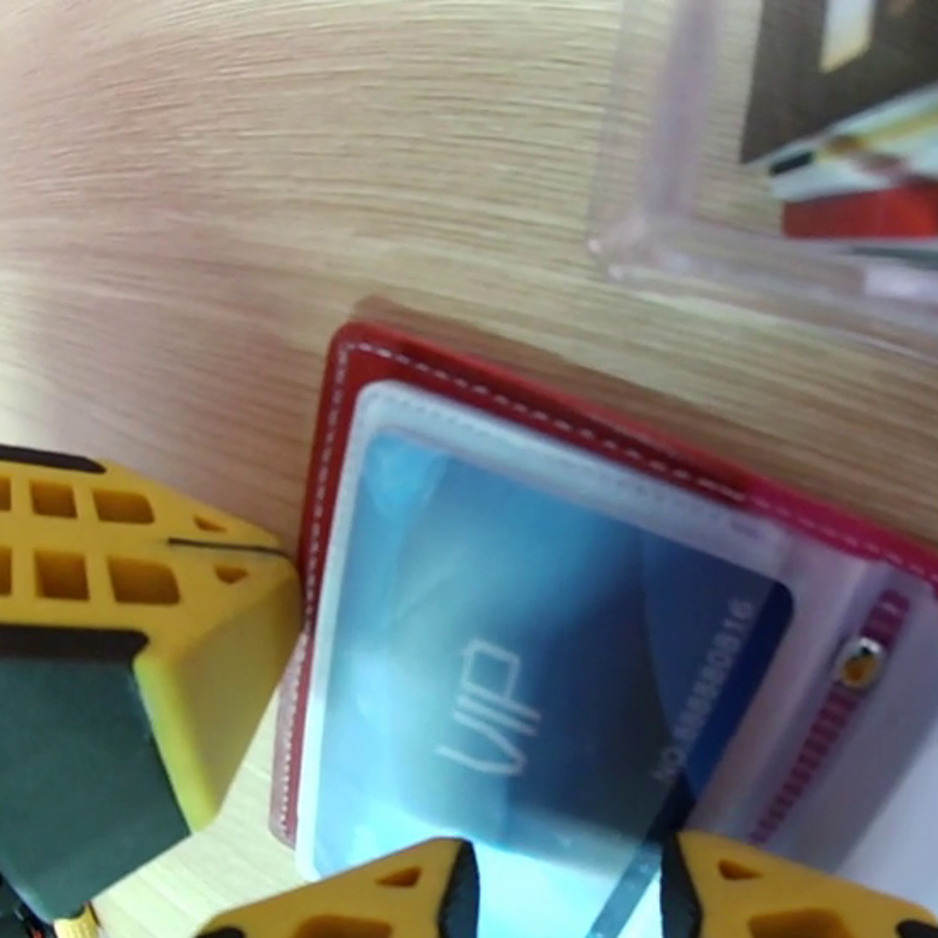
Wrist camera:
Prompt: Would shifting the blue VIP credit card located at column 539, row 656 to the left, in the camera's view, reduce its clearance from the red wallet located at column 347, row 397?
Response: yes

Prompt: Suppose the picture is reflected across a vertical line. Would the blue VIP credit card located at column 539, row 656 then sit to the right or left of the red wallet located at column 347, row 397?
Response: left

